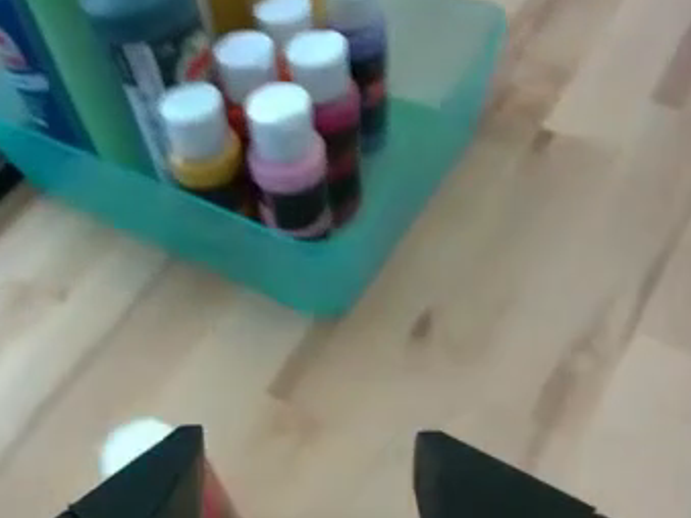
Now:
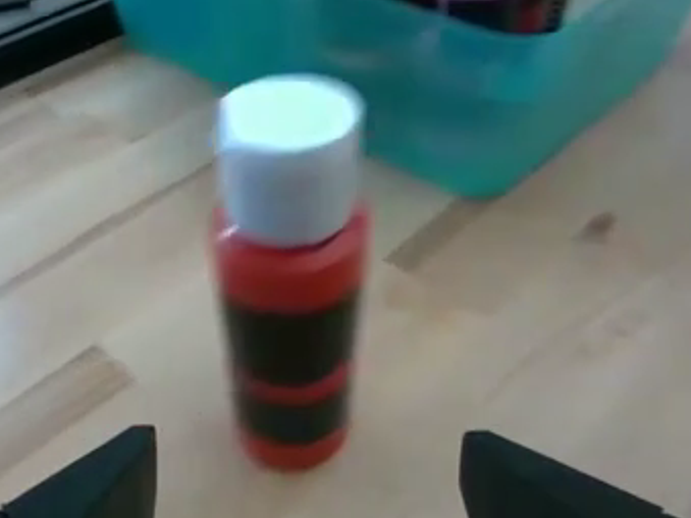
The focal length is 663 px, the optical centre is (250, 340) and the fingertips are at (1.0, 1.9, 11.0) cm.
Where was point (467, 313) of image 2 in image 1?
[329, 430]
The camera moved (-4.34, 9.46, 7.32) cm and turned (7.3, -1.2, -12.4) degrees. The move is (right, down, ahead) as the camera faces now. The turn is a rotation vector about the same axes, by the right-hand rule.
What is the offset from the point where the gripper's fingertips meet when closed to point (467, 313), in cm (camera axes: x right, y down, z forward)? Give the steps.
Same point in image 1: (329, 430)
Lens distortion: small
Corrected for the turn = (329, 430) rotated by (-7.3, 1.2, 12.4) degrees = (314, 535)
Disparity in y = 535 − 313 = 222 px
Pixels from centre = 535 − 340 = 195 px
Depth = (focal length × move down − pixels from centre × move ahead) / disparity = (663 × 9.46 − 195 × 7.32) / 222 = (6271.98 − 1427.4) / 222 = 4844.58 / 222 = 21.8 cm
Right of the camera = (x − centre x) × depth / focal length = (467 − 250) × 21.8 / 663 = 7.1 cm
Down from the camera = (y − centre y) × depth / focal length = (313 − 340) × 21.8 / 663 = -0.9 cm
From the fingertips = (right, down, depth) − fingertips = (7.1, -0.9, 21.8) − (1.0, 1.9, 11.0) = (6.1, -2.8, 10.8) cm
Between the fingers? no
